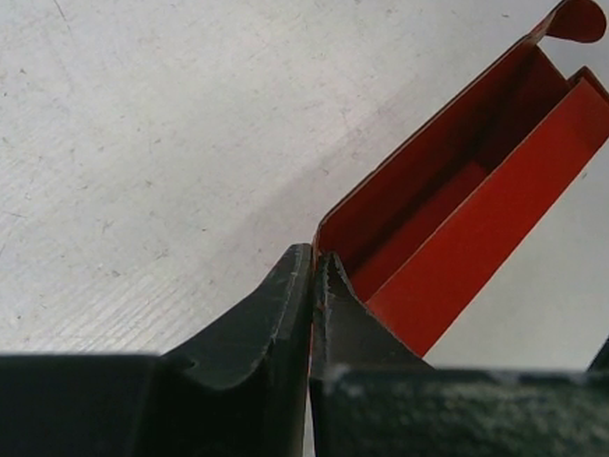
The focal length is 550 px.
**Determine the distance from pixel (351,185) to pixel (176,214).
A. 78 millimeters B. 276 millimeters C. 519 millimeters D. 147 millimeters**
A. 78 millimeters

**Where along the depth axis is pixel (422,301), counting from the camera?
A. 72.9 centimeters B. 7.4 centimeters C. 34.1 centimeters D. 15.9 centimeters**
D. 15.9 centimeters

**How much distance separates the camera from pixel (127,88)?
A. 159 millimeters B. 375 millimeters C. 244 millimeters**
C. 244 millimeters

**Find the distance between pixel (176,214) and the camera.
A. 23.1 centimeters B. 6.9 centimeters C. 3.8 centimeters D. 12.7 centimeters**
A. 23.1 centimeters

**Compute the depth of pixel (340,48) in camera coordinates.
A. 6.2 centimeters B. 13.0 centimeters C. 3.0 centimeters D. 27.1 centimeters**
D. 27.1 centimeters

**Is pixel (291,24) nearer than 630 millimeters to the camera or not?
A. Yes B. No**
A. Yes

